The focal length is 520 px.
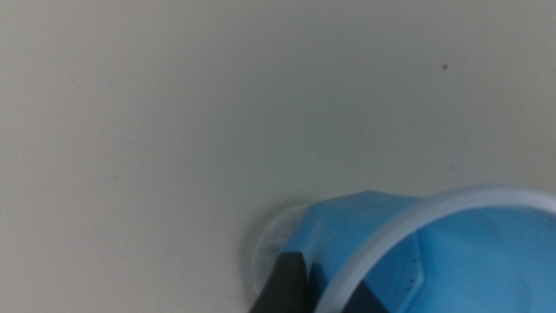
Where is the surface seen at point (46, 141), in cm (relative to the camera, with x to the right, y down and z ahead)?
(-14.2, -0.9, 32.8)

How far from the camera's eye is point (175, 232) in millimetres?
326

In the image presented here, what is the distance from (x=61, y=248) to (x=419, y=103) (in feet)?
0.800

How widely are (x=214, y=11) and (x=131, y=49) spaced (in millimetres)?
58

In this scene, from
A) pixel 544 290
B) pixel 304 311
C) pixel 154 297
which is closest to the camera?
pixel 304 311

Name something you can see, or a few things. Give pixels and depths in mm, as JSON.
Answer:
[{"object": "cup", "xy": [483, 286], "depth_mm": 158}]

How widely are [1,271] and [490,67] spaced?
33.4 cm

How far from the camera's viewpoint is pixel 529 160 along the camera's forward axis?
33.3 cm

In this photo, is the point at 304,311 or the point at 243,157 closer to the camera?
the point at 304,311

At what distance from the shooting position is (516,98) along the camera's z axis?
338 mm

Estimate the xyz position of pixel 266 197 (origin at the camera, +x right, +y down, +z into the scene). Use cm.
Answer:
(-0.7, 2.6, 32.8)

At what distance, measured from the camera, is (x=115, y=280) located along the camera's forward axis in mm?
323

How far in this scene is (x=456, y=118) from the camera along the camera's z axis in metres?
0.336

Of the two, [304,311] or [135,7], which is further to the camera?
[135,7]

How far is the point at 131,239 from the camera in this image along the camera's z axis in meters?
0.325

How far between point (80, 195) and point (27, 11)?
0.391 feet

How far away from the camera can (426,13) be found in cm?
34.4

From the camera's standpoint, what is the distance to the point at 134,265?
0.324 metres
